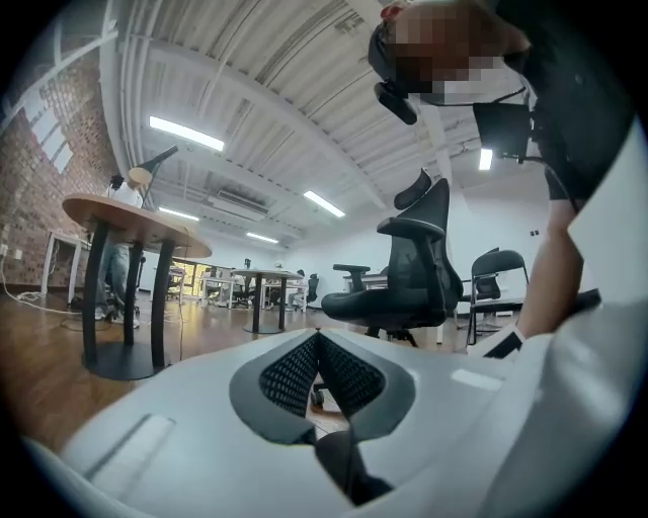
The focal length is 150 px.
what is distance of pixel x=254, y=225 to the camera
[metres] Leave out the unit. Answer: 4.53
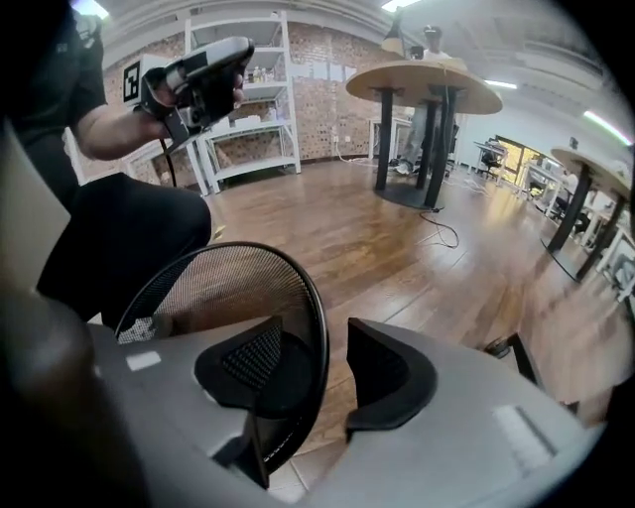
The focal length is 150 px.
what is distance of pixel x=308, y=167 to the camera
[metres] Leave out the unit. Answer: 1.78
